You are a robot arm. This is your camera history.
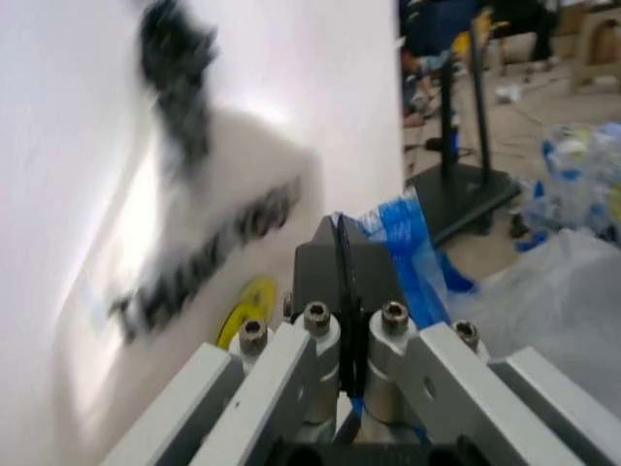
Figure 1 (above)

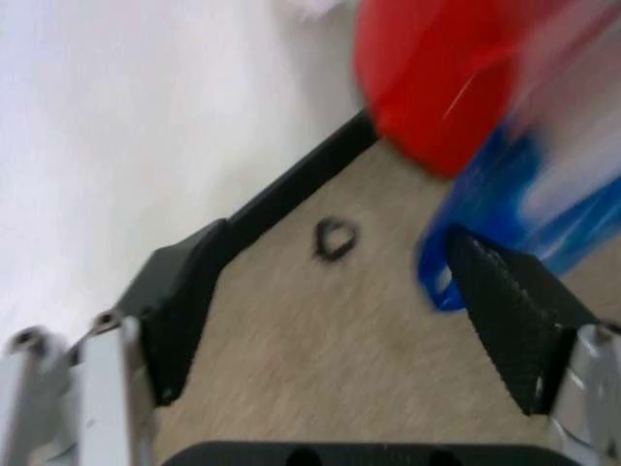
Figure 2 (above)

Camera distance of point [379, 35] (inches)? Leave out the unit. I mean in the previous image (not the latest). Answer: 22.6
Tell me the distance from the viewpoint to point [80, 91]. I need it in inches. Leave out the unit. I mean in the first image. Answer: 10.2
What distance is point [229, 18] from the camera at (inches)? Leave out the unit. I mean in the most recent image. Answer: 13.6
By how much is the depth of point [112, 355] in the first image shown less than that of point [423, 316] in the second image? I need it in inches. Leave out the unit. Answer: 2.8
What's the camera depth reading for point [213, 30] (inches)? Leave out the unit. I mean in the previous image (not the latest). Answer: 13.3
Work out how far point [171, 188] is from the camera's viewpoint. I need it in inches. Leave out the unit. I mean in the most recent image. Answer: 15.5
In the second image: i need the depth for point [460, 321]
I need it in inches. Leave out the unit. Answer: 12.5
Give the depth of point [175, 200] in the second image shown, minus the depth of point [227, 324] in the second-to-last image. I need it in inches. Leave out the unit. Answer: 2.5
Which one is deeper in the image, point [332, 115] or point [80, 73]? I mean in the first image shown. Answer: point [332, 115]
